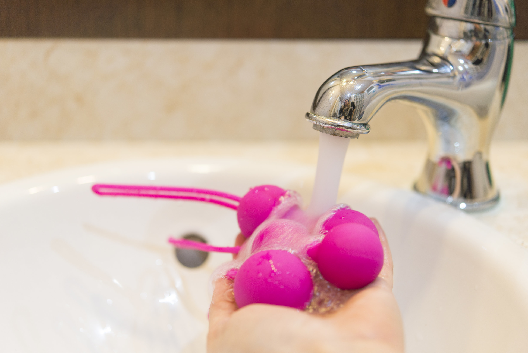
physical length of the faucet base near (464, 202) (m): 0.049
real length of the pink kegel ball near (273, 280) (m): 0.034
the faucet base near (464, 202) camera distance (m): 0.404
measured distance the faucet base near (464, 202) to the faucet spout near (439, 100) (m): 0.071
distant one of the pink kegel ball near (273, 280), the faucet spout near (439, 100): faucet spout
